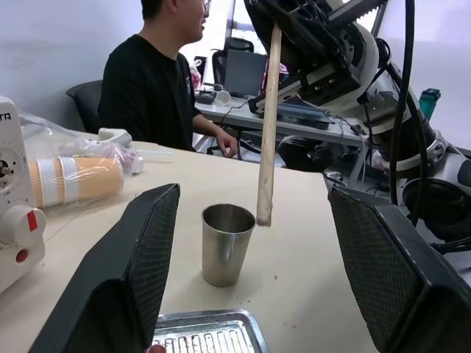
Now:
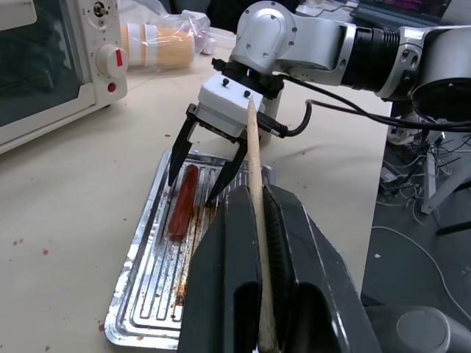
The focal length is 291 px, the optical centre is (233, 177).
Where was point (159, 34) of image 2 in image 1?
[80, 167]
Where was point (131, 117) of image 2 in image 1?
[53, 284]
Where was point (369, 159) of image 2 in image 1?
[338, 264]
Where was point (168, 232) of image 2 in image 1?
out of view
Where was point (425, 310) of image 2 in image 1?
out of view
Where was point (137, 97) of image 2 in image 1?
[59, 249]
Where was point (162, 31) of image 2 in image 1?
[83, 164]
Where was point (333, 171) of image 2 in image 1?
[312, 292]
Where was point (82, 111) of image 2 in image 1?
out of view
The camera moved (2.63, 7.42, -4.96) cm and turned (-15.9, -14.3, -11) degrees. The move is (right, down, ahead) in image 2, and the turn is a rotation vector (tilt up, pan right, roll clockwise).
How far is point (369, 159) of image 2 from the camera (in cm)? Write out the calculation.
Match in image 1: (338, 264)
Lens distortion: small
With the camera's turn undone = (338, 264) rotated by (15.9, 14.3, 11) degrees = (408, 213)
Disparity in y = 213 - 159 = 54 px
Pixels from centre = 213 - 177 = 36 px
Depth = (focal length × move down - pixels from centre × move ahead) / disparity = (291 × 7.42 - 36 × (-4.96)) / 54 = (2159.22 - (-178.56)) / 54 = 2337.78 / 54 = 43.3 cm
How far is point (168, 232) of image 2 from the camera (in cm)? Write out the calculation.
Match in image 1: out of view, so can't triangulate
Depth by eye ≈ 26.1 cm
